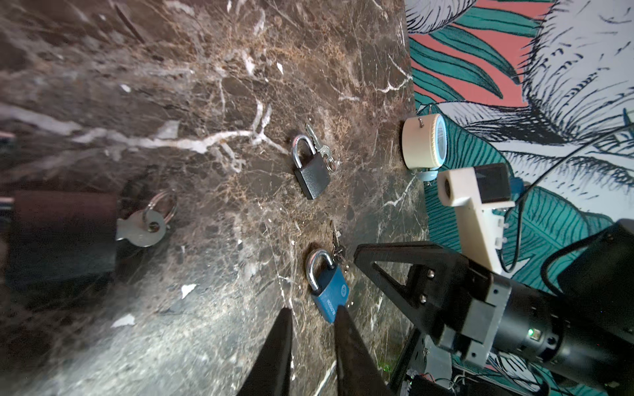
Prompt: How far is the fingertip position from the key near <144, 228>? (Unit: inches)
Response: The fingertips are 3.5 inches from the key near <144, 228>.

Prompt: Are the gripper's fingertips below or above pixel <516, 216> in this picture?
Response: The gripper's fingertips appear below pixel <516, 216> in the picture.

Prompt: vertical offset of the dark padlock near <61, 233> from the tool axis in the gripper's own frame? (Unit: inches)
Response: The TCP, moving up or down in the gripper's own frame to center on the dark padlock near <61, 233>, needs to go 1.5 inches up.

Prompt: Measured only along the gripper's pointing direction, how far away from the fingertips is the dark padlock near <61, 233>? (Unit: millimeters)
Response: That'd be 8 millimeters.

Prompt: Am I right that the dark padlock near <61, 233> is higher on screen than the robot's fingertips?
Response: Yes.

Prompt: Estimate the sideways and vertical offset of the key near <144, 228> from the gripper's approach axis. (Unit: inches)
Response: The alignment correction needed for the key near <144, 228> in the gripper's frame is 3.2 inches left and 0.9 inches up.

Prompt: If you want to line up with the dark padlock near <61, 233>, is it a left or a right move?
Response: The dark padlock near <61, 233>? left.

